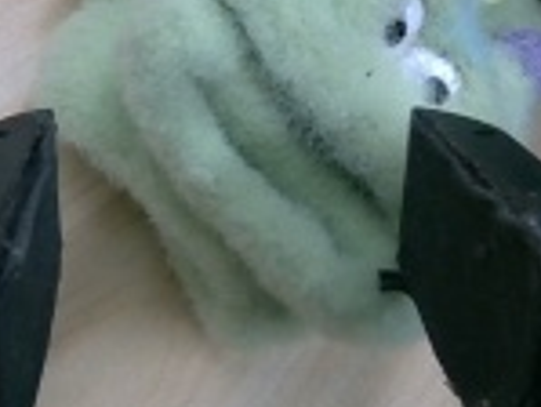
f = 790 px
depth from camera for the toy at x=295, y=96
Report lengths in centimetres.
It's about 11cm away.
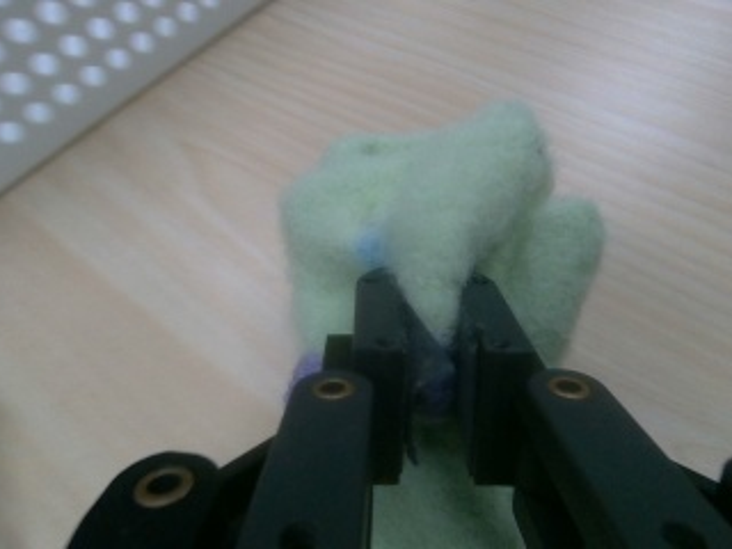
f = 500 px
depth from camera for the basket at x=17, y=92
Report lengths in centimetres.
It's about 21cm away.
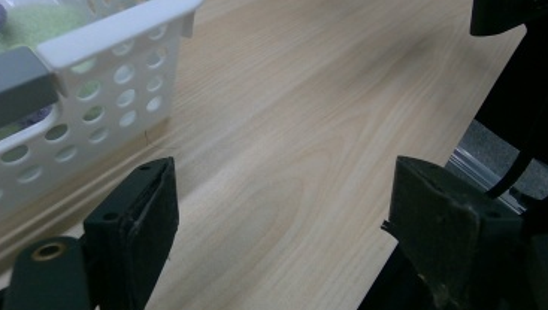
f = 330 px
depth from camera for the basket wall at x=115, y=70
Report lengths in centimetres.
It's about 12cm away.
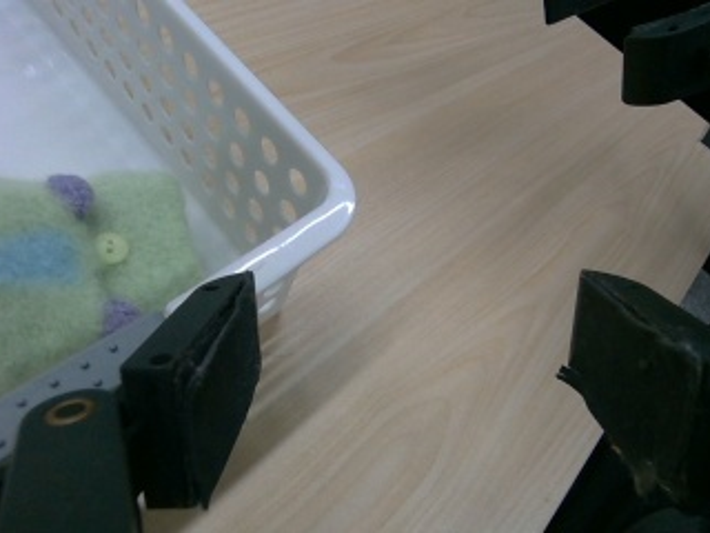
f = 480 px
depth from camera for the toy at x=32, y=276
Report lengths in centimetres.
It's about 14cm away.
